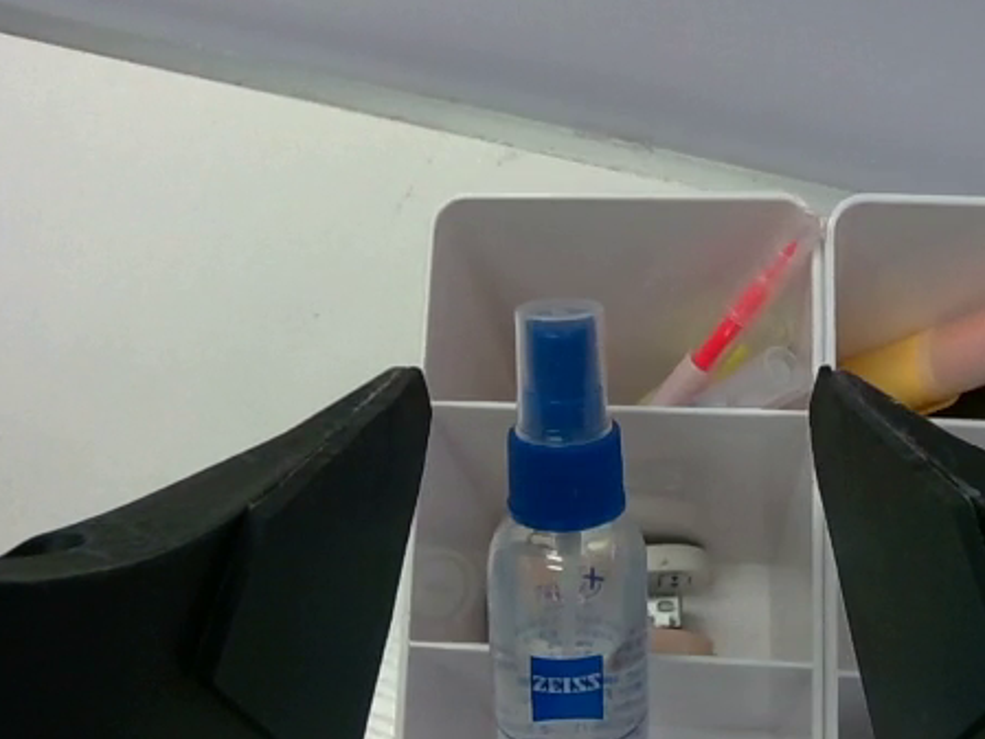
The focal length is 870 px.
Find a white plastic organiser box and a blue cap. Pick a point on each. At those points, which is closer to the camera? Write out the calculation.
White plastic organiser box: at (764, 718), depth ~ 23.0 cm
Blue cap: at (564, 439), depth ~ 15.8 cm
Compare the depths: 15.8 < 23.0
Closer: blue cap
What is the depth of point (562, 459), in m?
0.158
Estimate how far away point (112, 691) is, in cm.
6.0
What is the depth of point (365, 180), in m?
0.405
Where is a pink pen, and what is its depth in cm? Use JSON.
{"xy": [696, 367], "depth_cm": 22.7}
